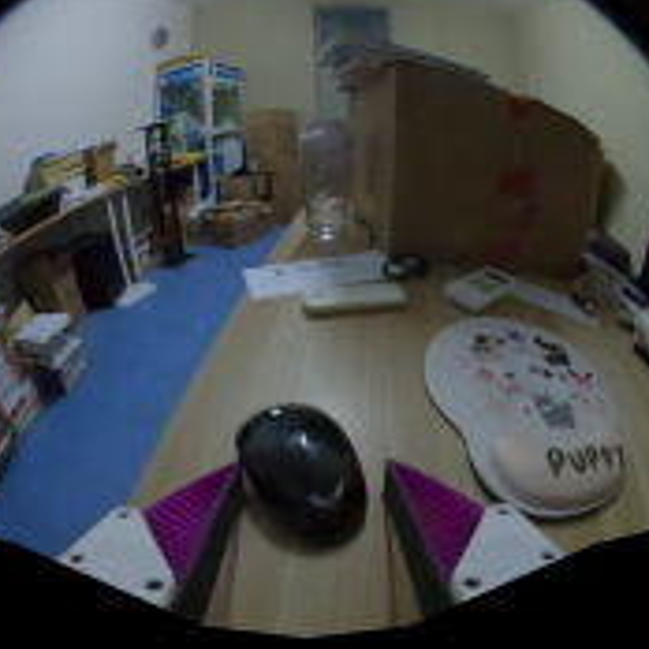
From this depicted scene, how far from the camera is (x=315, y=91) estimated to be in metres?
3.035

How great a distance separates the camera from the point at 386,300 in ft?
1.223

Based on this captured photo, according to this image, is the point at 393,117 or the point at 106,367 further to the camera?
the point at 106,367

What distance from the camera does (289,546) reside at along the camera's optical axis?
156 mm

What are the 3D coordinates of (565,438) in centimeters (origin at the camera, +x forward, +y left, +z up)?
(20.5, -20.6, -9.2)

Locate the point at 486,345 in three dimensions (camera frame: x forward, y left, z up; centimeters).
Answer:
(31.7, -17.3, -2.0)

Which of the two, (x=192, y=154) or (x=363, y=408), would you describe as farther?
(x=192, y=154)

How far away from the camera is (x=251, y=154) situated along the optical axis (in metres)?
2.992

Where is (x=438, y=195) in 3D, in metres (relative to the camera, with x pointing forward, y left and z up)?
(0.436, -0.169, 0.191)

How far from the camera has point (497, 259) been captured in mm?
494

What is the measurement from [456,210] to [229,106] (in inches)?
142.26

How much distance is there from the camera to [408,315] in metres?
0.371

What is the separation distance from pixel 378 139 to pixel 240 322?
0.373m

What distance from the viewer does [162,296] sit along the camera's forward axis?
1.969m

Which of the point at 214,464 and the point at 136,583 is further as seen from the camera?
the point at 214,464

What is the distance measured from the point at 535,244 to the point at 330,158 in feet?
1.255

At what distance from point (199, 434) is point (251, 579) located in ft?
0.391

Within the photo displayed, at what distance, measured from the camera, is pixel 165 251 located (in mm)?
2401

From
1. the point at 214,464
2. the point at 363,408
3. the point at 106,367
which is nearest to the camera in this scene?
the point at 214,464

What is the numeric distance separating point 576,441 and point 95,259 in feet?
7.509

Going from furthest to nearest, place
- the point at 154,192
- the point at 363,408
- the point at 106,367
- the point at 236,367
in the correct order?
the point at 154,192
the point at 106,367
the point at 236,367
the point at 363,408

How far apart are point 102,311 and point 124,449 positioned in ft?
4.112

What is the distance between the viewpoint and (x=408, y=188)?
43.2 centimetres
